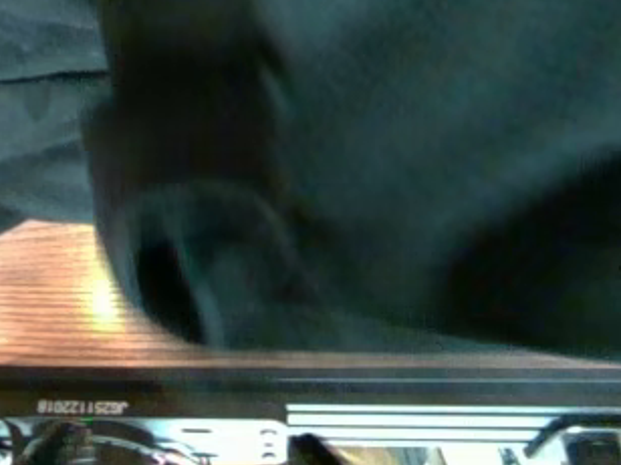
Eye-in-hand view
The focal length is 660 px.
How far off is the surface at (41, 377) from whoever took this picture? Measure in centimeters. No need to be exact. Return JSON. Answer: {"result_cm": 34}
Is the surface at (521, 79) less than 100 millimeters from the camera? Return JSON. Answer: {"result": false}
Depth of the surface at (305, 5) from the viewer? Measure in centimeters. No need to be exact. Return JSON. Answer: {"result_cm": 14}
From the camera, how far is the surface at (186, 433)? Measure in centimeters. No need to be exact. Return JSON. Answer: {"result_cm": 34}
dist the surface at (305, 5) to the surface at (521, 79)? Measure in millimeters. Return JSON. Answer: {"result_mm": 59}
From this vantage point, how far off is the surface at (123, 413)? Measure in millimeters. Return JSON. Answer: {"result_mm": 312}
